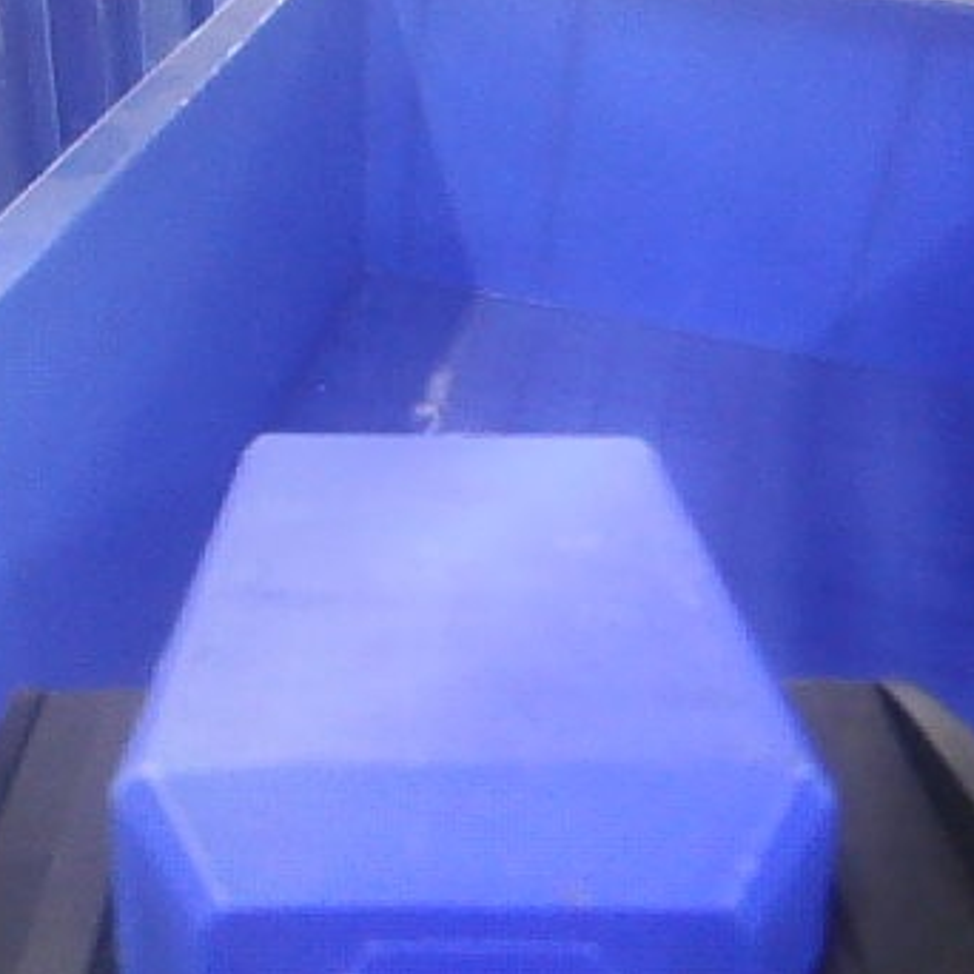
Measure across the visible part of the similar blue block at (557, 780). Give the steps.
Physical span ≈ 3.7 cm
Edges: (118, 780), (827, 780)
Span in pixels = 827 - 118 = 709 px
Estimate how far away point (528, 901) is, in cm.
6.8
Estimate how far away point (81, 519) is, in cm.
39.0
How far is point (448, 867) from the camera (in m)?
0.07
